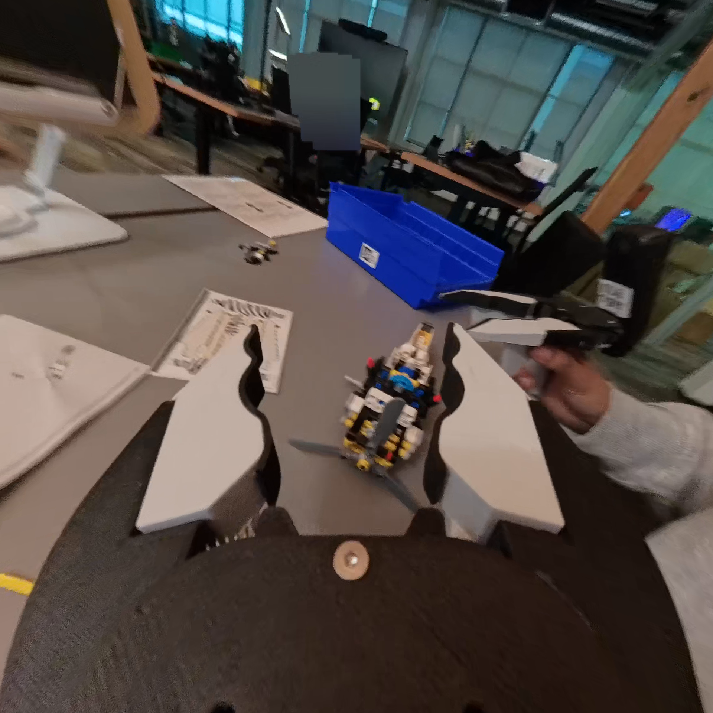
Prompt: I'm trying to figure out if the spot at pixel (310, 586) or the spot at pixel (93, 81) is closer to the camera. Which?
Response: Closer: the spot at pixel (310, 586)

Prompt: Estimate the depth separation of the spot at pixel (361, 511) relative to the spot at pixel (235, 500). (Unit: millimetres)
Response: The spot at pixel (361, 511) is farther by 154 millimeters.

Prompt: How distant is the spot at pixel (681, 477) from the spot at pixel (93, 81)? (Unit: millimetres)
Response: My estimate is 683 millimeters.

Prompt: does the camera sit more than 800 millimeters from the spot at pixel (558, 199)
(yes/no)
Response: Yes.

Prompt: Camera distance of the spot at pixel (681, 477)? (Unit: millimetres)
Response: Its depth is about 289 millimeters.

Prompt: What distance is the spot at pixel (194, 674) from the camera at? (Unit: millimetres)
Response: It's about 39 millimeters away.

